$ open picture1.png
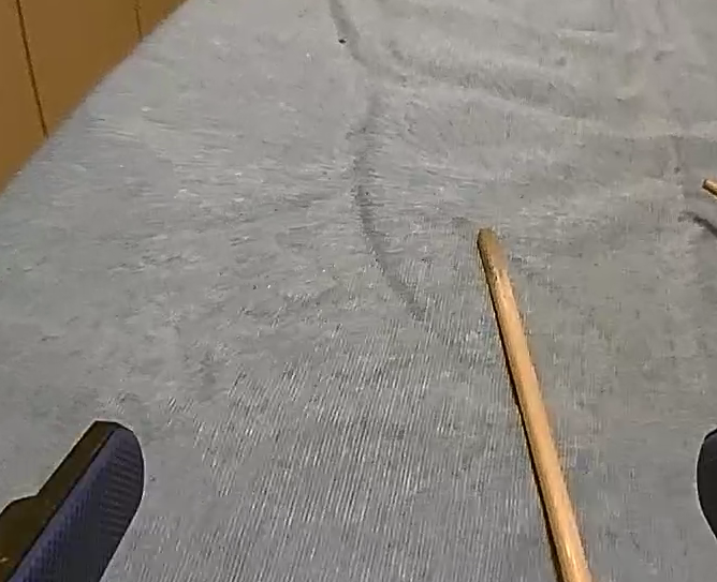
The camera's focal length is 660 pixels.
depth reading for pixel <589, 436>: 21.0cm
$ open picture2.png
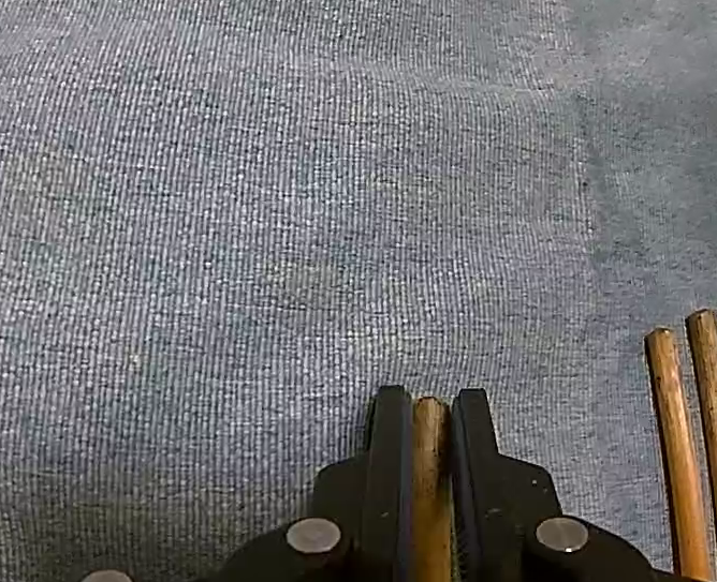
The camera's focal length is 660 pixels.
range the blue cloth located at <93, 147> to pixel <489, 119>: 9.6cm
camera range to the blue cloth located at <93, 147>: 12.8cm
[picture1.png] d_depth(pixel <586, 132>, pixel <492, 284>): 7.7cm
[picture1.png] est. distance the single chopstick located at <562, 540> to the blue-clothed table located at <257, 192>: 18.2cm
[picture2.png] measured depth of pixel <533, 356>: 14.5cm
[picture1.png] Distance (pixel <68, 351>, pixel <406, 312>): 12.3cm
